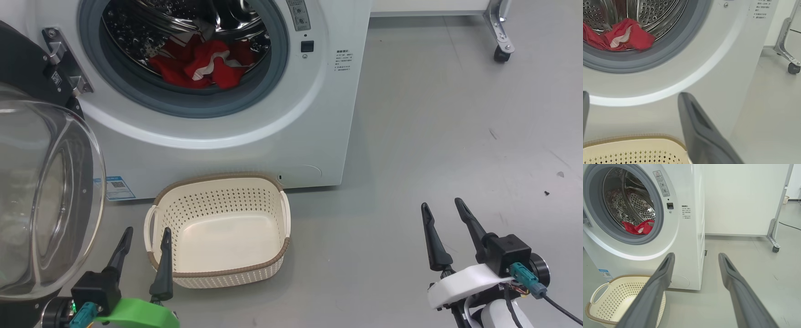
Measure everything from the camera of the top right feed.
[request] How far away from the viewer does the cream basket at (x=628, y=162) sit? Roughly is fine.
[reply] Roughly 51 cm.
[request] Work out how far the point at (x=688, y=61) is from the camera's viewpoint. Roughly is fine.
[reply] Close to 46 cm.
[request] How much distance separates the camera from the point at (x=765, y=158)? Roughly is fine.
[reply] It's roughly 71 cm from the lens.
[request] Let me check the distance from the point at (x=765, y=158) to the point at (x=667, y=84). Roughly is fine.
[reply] It comes to 40 cm.
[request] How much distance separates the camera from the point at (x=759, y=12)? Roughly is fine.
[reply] Around 43 cm.
